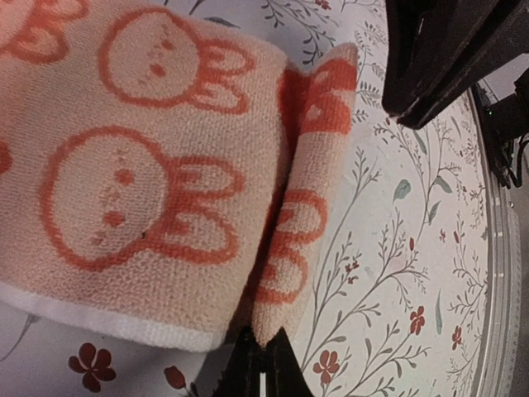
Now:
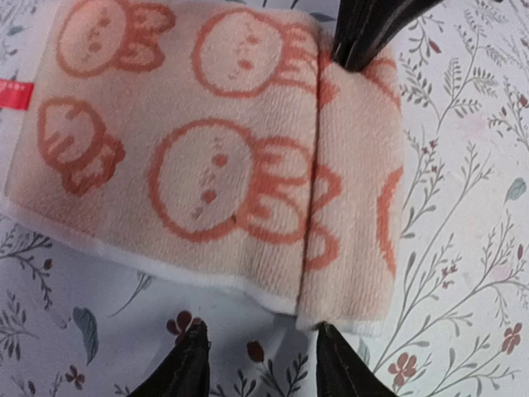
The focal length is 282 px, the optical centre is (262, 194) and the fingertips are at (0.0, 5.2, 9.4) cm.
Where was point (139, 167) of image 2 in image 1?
[29, 180]
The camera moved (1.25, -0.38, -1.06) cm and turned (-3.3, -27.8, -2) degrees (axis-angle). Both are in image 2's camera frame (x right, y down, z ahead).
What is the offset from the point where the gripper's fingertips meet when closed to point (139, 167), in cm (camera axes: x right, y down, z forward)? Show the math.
In image 1: (29, 180)
Lens distortion: too large to triangulate
Estimated depth ≈ 10.3 cm
Right of the camera ≈ -4.8 cm
Down from the camera ≈ -1.1 cm
From the fingertips = (right, down, depth) - fingertips = (-4.8, -1.1, 10.3) - (0.0, 5.2, 9.4) = (-4.8, -6.3, 0.9) cm
Between the fingers? no
